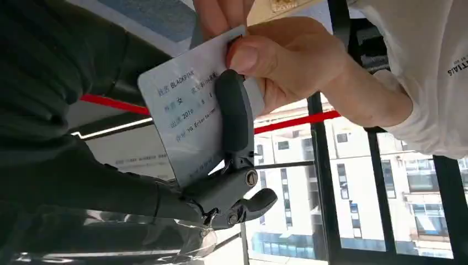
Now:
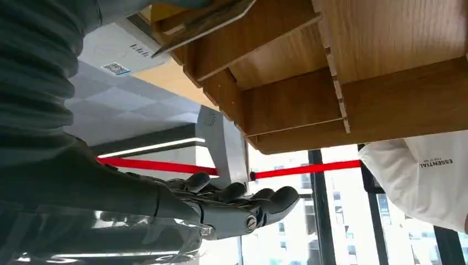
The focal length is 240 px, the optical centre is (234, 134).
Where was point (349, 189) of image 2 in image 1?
[353, 160]
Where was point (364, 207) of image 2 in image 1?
[368, 177]
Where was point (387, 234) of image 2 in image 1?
[392, 207]
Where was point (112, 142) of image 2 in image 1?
[111, 122]
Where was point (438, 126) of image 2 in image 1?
out of view
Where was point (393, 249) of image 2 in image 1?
[399, 222]
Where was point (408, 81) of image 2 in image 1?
out of view
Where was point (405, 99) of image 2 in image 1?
out of view
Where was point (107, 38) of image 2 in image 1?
out of view
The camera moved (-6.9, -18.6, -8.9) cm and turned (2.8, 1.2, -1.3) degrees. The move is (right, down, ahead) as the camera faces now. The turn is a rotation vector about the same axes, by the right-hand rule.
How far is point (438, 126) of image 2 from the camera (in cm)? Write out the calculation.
Same point in image 1: out of view, so can't triangulate
Estimated depth ≈ 19.7 cm
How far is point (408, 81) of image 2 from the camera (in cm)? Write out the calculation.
Same point in image 1: out of view, so can't triangulate
Estimated depth ≈ 21.4 cm
